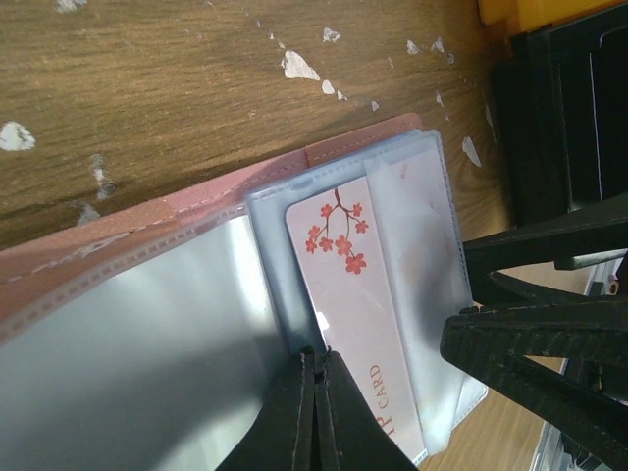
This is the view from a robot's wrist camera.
- farther target (the spot at pixel 495,210, the spot at pixel 257,263): The spot at pixel 495,210
- the spot at pixel 79,220 range from camera: 0.06 meters
- measured depth of the spot at pixel 130,444: 0.07 meters
- the spot at pixel 130,444 distance from the spot at pixel 220,425: 0.02 meters
